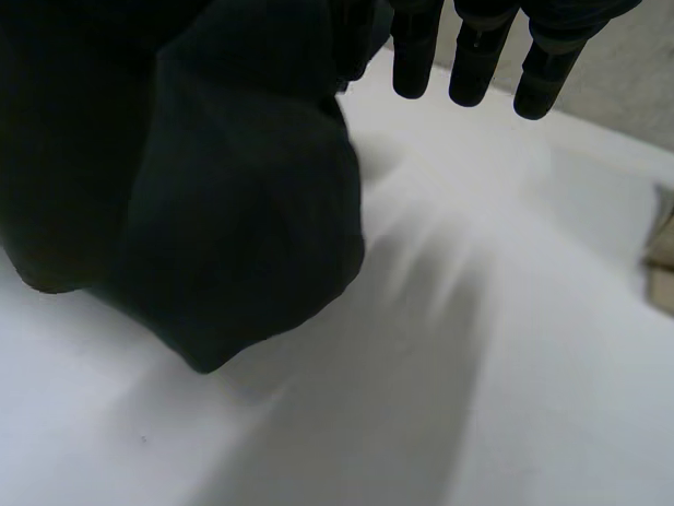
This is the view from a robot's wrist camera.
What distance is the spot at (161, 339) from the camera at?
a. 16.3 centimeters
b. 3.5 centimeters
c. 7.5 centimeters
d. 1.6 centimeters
a.
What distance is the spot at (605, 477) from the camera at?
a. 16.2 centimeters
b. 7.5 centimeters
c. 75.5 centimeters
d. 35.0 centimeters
a.
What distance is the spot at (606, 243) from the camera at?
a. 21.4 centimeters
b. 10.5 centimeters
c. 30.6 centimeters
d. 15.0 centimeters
c.
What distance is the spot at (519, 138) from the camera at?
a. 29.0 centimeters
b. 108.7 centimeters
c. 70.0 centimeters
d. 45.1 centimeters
d.
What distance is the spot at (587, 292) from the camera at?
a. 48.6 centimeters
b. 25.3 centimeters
b.
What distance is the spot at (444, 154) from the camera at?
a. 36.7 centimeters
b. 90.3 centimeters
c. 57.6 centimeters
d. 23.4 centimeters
a.
